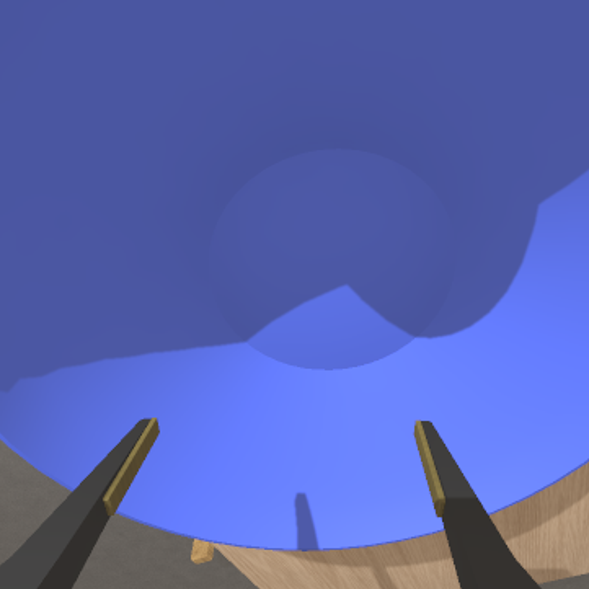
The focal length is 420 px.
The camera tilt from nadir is 32 degrees.
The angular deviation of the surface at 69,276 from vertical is 52 degrees.
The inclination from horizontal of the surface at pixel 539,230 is 36 degrees.
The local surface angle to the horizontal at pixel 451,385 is 35 degrees.
